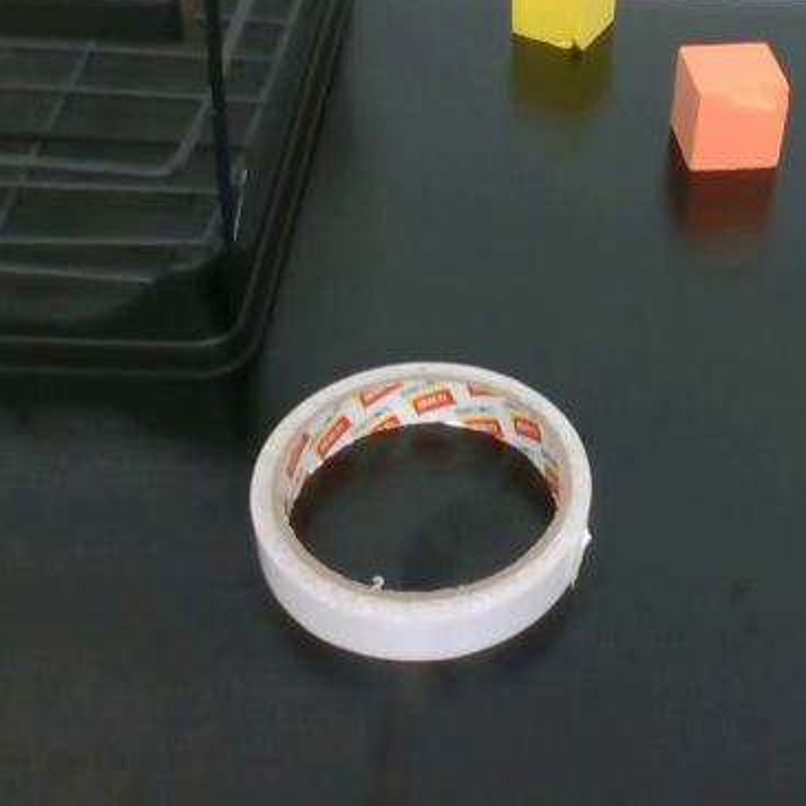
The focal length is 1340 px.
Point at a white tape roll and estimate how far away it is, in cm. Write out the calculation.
Pixel: (369, 619)
Endpoints: (252, 511), (588, 511)
Span in pixels = 588 − 252 = 336 px
Real span ≈ 9.3 cm
Distance = focal length × real span / span in pixels = 1340 × 9.3 / 336 = 37.1 cm
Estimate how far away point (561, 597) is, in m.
0.382
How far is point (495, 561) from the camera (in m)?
0.389
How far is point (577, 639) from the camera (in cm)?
37.2
